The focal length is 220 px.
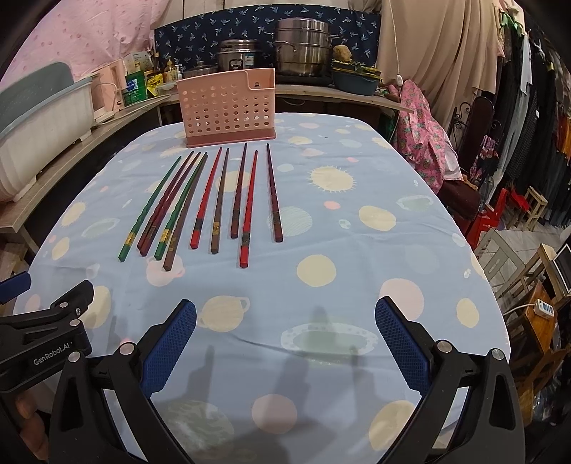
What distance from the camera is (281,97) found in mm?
798

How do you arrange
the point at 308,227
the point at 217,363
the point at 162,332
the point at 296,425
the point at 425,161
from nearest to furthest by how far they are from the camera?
the point at 162,332 → the point at 296,425 → the point at 217,363 → the point at 308,227 → the point at 425,161

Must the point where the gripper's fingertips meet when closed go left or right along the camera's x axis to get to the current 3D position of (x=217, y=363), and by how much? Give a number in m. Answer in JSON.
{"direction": "left", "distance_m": 0.051}

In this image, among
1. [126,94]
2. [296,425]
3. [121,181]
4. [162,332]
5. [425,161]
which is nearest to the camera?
[162,332]

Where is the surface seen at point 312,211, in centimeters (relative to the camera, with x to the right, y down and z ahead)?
(3.0, -3.2, 25.3)

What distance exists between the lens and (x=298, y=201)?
26.5 cm

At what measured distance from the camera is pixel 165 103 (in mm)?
692

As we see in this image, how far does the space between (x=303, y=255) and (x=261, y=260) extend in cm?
4.0

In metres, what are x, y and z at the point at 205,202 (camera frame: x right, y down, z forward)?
(-0.101, -0.046, 0.258)

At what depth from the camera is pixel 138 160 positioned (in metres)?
0.368

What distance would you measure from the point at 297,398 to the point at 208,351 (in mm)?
73

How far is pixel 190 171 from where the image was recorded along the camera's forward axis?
323 mm

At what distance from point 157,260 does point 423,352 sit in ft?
0.759

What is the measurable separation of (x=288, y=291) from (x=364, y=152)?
12.63 inches

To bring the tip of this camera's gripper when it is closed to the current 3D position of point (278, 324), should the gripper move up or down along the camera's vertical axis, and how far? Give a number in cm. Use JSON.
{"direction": "down", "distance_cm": 2.9}

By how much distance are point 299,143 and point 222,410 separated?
41.2 centimetres

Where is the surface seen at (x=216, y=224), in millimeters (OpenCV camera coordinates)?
(-75, -16, 229)

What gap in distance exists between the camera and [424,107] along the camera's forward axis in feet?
2.783

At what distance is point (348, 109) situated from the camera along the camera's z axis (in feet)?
2.813

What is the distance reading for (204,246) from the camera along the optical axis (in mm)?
216

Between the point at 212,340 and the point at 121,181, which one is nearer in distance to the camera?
the point at 212,340

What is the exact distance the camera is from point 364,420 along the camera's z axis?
10.7cm

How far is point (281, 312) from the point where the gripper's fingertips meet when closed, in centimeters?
4.6

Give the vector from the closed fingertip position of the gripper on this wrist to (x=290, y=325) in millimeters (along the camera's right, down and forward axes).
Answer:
(2, 29, 32)

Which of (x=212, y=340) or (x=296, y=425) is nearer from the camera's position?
(x=296, y=425)

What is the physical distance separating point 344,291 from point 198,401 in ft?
0.482

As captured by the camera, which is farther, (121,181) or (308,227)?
(121,181)
